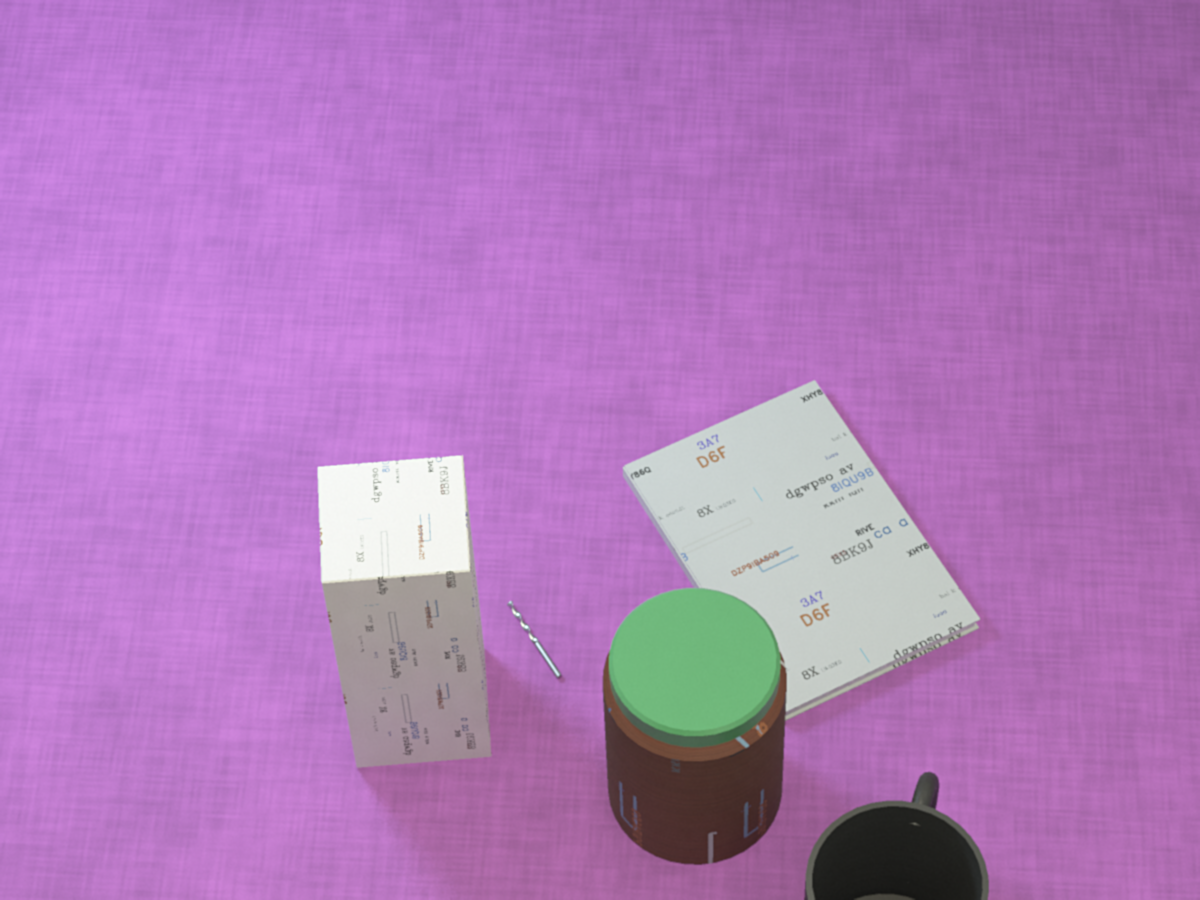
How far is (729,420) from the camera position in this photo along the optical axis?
175.0 cm

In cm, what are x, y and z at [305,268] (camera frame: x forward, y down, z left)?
(183.0, -10.5, 17.0)

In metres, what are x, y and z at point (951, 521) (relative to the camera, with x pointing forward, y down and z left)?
(1.721, 0.039, -0.191)

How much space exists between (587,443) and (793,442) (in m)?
0.114

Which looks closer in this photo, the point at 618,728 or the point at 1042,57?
the point at 618,728

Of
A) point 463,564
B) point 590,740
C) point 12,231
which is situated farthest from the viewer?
point 12,231

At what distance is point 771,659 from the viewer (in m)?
1.519

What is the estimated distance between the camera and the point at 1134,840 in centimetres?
161.0

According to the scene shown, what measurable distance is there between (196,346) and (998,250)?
1.518 ft

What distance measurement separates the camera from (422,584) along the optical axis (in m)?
1.502

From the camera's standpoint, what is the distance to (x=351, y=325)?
1.806m

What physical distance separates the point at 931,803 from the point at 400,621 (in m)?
0.271

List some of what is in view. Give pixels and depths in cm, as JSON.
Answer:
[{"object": "jar", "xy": [694, 726], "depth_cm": 149.9}, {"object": "book", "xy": [803, 543], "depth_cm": 170.4}]

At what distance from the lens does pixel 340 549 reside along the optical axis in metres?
1.503

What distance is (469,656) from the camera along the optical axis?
156.0 centimetres

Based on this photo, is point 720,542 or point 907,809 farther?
point 720,542

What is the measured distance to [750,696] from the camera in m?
1.508

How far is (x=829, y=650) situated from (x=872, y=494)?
10.1 centimetres
